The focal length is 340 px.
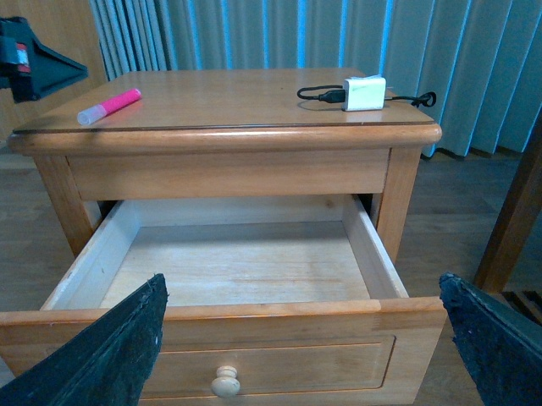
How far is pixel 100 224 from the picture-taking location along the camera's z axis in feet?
1.477

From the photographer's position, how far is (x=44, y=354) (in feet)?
0.916

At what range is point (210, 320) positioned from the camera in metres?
0.265

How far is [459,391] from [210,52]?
1.321 metres

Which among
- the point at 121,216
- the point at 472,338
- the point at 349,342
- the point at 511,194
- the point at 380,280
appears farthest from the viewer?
the point at 511,194

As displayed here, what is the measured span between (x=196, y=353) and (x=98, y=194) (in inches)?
9.36

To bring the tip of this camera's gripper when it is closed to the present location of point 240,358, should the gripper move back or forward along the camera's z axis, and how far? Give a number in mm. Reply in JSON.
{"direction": "forward", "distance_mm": 191}

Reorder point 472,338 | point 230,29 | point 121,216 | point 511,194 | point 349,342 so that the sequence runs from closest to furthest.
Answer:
point 472,338, point 349,342, point 121,216, point 511,194, point 230,29

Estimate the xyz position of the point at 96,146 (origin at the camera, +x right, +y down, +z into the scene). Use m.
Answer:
(-0.190, -0.066, 0.363)

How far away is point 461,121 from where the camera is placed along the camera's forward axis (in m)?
1.504

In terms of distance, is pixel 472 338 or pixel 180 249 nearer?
pixel 472 338

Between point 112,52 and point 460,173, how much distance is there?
145.9cm

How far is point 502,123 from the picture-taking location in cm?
148.6

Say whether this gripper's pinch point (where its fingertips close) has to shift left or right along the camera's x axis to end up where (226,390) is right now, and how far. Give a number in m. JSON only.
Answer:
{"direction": "left", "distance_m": 0.046}

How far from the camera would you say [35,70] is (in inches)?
11.43

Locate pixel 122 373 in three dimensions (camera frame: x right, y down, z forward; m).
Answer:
(-0.034, 0.038, 0.075)

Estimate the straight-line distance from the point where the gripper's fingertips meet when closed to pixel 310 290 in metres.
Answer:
0.350

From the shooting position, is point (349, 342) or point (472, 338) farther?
point (349, 342)

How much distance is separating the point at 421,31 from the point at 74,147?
1372 mm

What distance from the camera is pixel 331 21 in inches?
50.83

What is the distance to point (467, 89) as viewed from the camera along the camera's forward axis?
143.1cm

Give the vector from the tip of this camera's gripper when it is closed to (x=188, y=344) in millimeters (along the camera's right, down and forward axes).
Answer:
(-77, 92, 180)

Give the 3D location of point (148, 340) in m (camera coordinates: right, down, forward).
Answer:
(-0.032, 0.035, 0.087)

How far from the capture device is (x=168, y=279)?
454 millimetres

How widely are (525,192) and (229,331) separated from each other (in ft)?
2.065

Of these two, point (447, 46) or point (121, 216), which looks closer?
point (121, 216)

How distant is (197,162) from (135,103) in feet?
0.506
